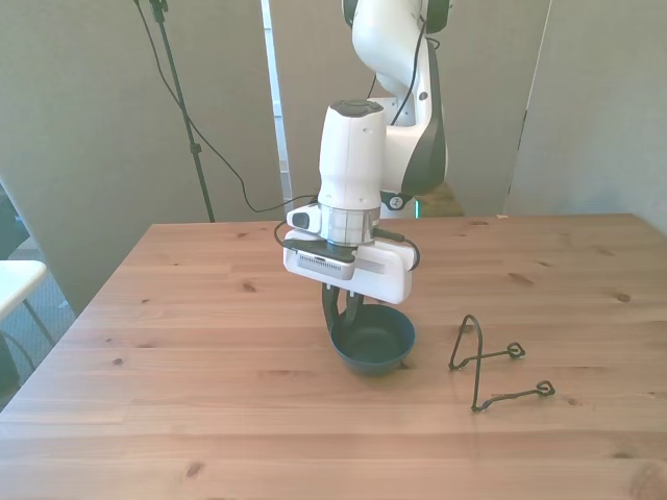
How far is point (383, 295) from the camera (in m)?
0.561
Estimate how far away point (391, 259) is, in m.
0.538
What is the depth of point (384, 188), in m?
0.607
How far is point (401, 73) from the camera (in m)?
0.655
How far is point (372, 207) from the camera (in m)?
0.538
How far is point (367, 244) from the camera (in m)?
0.556
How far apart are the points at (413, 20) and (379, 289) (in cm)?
42.3
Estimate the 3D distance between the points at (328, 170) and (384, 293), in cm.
18.2
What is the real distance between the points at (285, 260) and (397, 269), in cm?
18.6
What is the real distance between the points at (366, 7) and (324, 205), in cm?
34.1
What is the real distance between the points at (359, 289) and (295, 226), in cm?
12.7
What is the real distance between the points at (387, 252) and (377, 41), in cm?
34.3
